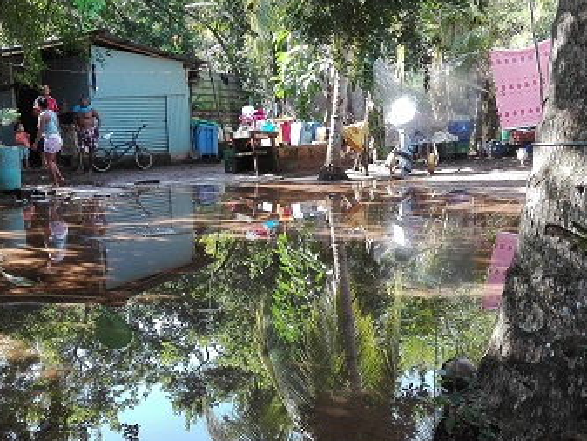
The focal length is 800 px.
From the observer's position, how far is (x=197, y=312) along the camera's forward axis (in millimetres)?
6598

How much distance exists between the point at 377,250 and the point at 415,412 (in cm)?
473

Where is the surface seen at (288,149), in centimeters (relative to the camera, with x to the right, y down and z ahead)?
(-13, -176, 1977)

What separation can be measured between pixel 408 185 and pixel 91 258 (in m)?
9.16

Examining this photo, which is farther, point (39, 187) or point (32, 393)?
point (39, 187)

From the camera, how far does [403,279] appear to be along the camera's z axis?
25.3ft

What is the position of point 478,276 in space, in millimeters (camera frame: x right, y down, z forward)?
(1779, 538, 7812)

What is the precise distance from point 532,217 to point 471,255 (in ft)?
18.5

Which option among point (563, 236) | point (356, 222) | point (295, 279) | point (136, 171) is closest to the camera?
point (563, 236)

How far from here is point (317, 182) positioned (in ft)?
56.9

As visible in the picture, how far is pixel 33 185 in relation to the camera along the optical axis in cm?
1663

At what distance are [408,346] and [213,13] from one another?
399 cm

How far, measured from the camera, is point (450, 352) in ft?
17.7

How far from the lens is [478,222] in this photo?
1121 centimetres

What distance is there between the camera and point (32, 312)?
6.46 metres

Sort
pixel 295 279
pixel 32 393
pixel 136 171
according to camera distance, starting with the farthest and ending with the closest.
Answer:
pixel 136 171 → pixel 295 279 → pixel 32 393

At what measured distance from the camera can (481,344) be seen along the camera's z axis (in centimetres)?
551

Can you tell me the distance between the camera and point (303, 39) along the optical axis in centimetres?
637

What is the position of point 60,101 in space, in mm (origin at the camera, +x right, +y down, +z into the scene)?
(-6219, -3156, 21226)

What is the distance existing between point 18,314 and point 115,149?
1505 cm

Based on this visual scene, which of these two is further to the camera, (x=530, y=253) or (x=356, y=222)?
(x=356, y=222)

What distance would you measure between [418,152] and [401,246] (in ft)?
43.0
